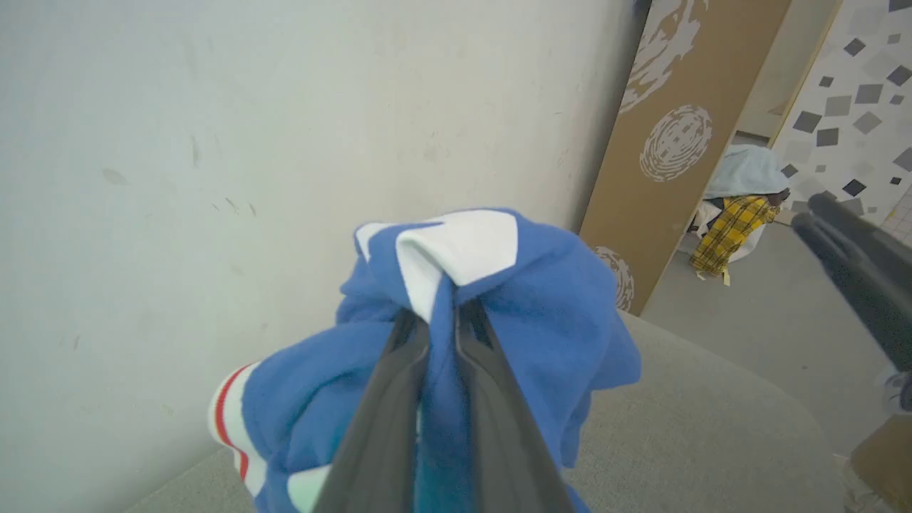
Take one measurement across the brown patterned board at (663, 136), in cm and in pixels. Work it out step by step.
True span ≈ 24.2 cm
Edge pixels: (618, 116), (718, 160)
Apparent span = √((718 − 618)² + (160 − 116)²) = 109 px
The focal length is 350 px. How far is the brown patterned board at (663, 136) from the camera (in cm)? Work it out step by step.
Depth = focal length × true span / apparent span = 350 × 24.2 / 109 = 77.7 cm
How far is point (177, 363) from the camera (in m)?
0.36
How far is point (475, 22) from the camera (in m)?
0.45
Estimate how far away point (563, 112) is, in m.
0.73
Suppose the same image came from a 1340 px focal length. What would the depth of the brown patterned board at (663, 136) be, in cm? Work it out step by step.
Depth = focal length × true span / apparent span = 1340 × 24.2 / 109 = 297.5 cm
